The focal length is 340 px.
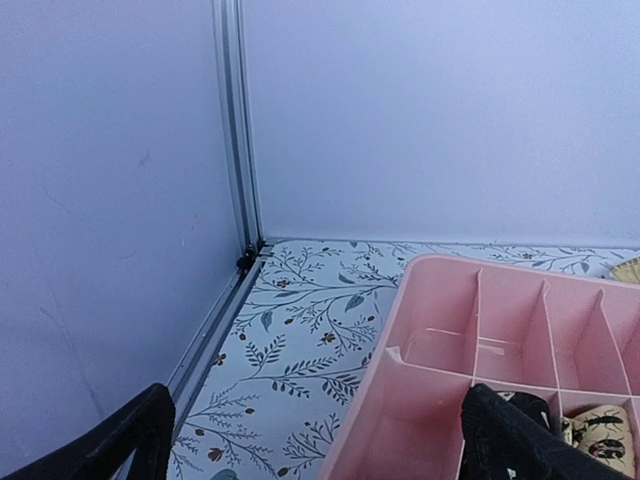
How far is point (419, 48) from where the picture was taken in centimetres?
38.6

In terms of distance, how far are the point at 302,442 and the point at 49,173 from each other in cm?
26.4

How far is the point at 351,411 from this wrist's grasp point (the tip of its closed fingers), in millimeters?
76

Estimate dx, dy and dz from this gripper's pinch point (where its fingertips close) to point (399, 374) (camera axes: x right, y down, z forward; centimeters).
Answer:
(5.3, 3.9, 11.2)

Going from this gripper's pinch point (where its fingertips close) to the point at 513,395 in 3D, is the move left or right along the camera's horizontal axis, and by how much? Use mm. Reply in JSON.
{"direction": "right", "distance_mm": 115}

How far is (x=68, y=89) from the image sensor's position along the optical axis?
0.186 m

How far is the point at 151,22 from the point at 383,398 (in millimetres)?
392

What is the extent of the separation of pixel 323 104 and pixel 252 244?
0.791 ft

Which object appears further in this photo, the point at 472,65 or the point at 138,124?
the point at 472,65

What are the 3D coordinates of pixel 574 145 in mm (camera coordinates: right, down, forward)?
(381, -133, 394)

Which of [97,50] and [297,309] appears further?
[297,309]

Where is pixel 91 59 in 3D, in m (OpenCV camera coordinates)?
(-0.176, -0.137, 0.202)

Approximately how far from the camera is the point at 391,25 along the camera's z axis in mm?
378

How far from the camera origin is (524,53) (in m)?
0.357

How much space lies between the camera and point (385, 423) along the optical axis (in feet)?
0.739

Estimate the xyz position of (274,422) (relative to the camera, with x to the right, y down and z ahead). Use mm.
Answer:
(-33, 146, 238)

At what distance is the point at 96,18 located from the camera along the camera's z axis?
194mm

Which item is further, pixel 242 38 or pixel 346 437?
pixel 242 38

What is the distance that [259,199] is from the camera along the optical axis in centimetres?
52.2

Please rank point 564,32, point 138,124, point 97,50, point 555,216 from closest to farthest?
point 97,50 → point 138,124 → point 564,32 → point 555,216

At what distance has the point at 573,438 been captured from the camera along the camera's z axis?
13.2cm

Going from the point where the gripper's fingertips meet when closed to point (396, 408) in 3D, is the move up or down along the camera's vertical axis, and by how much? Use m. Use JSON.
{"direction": "down", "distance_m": 0.074}

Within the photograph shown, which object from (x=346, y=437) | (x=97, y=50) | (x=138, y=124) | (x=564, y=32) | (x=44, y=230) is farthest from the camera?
(x=564, y=32)

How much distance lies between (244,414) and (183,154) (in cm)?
27.9

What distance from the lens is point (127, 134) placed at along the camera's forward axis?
0.262 m

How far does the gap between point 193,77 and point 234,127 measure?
107 mm

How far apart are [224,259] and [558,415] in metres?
0.429
